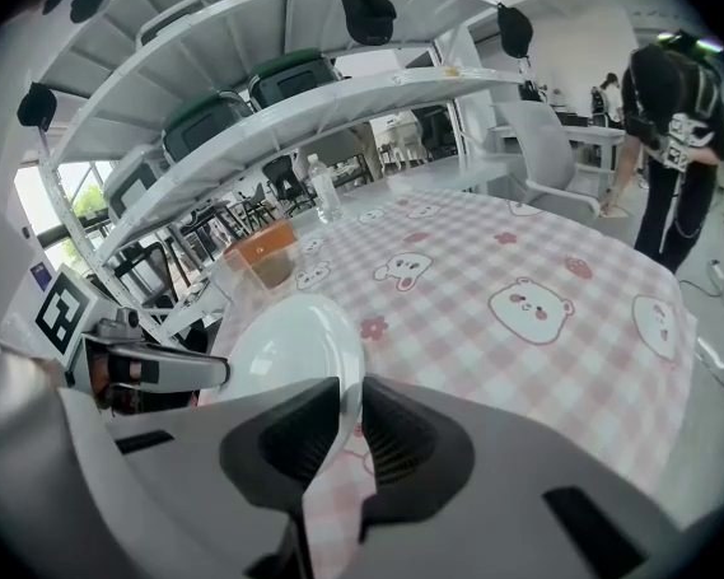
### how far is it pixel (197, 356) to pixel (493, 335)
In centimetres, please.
~27 centimetres

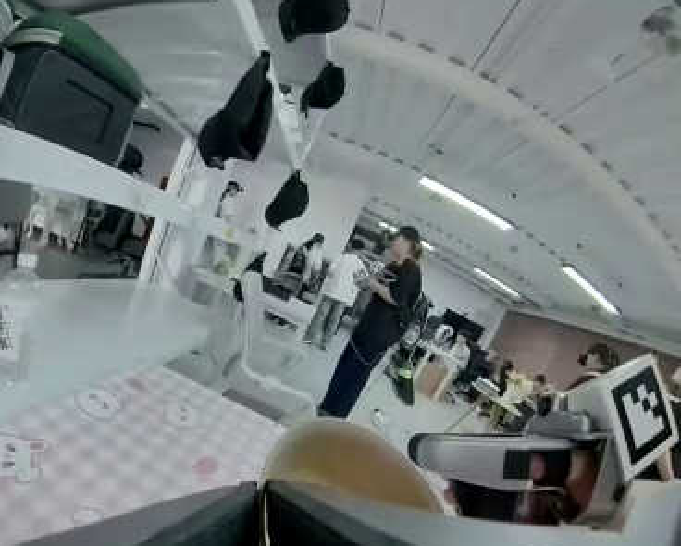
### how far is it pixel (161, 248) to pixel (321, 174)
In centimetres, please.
~367 centimetres

